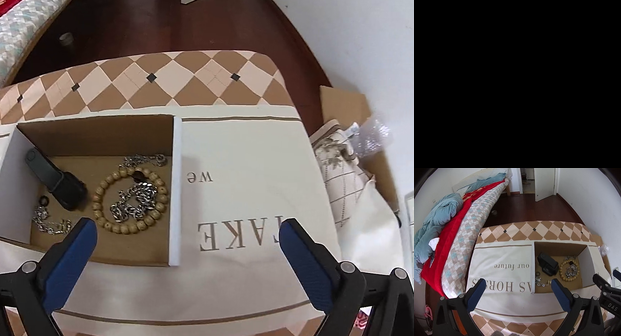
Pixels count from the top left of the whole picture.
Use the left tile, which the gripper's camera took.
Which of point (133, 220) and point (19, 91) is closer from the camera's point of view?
point (133, 220)

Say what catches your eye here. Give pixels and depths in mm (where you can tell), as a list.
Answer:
- silver chain [136,200]
- black case [56,180]: 171 mm
- checked bench [175,83]: 287 mm
- wooden bead bracelet [103,196]
- cream printed cloth [253,200]: 230 mm
- cardboard box [176,192]: 153 mm

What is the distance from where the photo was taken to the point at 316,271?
7.5cm

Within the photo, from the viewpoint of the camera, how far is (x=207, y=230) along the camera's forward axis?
0.700 ft

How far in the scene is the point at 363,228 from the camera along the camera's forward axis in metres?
0.47

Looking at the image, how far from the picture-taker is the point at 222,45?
1023mm

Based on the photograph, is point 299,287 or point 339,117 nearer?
point 299,287

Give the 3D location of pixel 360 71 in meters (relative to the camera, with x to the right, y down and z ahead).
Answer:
(0.618, -0.365, 0.654)

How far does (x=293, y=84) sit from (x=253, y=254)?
96.2cm

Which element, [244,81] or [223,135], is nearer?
[223,135]

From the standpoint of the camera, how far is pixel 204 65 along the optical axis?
1.007 ft

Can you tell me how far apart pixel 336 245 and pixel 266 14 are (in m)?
1.57

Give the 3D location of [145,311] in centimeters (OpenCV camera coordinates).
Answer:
(-5.6, 14.0, 17.4)

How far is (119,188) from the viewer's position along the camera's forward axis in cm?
21.9

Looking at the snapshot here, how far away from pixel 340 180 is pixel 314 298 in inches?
21.61

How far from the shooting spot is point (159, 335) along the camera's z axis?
0.541ft

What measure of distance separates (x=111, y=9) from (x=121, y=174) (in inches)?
63.40

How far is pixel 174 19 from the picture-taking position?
3.658ft
